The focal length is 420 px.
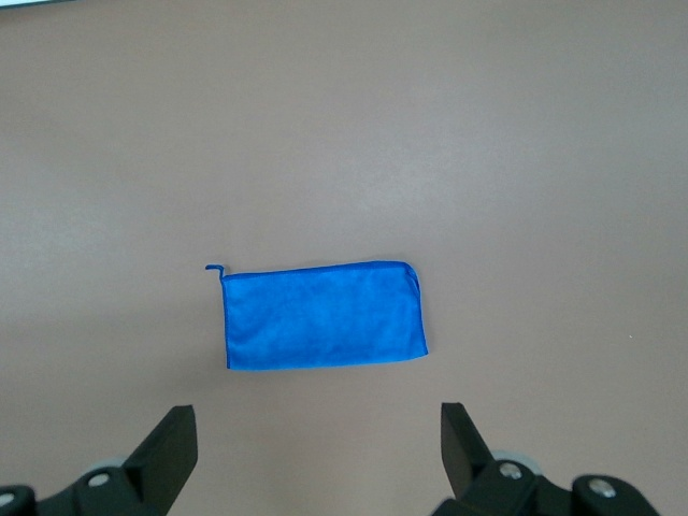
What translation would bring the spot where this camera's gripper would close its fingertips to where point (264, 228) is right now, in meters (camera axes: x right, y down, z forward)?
(-0.110, -0.106, 0.451)

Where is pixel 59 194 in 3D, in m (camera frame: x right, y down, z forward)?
(-0.429, -0.098, 0.615)

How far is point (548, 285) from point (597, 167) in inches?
7.27

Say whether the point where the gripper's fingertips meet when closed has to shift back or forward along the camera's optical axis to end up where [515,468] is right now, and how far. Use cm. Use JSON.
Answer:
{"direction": "back", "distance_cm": 6.0}

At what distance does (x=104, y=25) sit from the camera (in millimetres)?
596

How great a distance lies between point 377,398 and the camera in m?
0.632

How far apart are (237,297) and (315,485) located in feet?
1.041

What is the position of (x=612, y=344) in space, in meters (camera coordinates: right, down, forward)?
(0.398, 0.127, 0.618)

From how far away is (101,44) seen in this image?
1.962 ft

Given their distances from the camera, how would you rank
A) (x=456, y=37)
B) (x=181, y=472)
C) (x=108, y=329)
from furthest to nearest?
(x=108, y=329) > (x=456, y=37) > (x=181, y=472)

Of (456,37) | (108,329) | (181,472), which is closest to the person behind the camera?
(181,472)

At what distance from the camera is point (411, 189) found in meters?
0.607

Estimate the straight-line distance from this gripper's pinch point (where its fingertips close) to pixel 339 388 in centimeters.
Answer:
48.7

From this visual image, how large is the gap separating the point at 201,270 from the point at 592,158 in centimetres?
59.7

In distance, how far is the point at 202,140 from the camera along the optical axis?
0.606 m

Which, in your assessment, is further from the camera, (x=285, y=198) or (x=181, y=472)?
(x=285, y=198)

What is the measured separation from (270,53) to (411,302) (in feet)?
1.362

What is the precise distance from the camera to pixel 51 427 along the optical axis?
0.641 meters

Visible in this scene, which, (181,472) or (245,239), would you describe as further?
(245,239)

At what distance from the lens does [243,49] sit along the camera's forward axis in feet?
1.953

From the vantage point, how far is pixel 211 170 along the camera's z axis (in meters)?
0.610

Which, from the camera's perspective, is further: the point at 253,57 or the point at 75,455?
the point at 75,455

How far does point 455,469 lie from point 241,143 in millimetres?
562

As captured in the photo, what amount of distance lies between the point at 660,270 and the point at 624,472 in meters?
0.314

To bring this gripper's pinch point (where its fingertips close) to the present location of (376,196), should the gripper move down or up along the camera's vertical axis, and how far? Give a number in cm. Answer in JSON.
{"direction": "up", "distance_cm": 15.2}

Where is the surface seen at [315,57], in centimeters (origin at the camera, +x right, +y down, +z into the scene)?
(-4.5, -29.0, 59.5)

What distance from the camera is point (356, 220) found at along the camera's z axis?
61.2 centimetres
